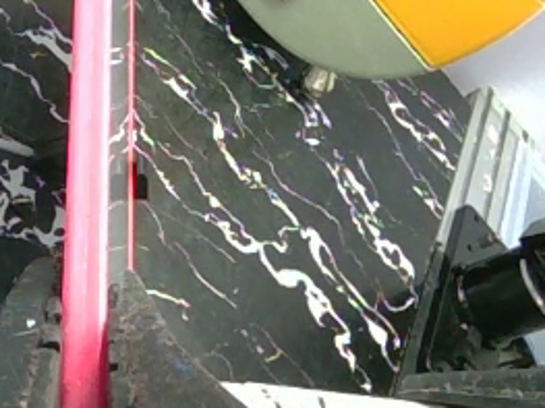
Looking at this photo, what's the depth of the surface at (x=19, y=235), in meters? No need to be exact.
About 0.43 meters
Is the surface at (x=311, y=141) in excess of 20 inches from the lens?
Yes
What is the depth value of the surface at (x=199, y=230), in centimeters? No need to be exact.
About 54 centimeters
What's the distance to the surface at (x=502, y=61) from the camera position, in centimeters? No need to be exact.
About 92 centimeters
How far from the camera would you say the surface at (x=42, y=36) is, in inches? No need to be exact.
About 20 inches
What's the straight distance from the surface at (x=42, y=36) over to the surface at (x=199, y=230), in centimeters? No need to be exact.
About 15 centimeters
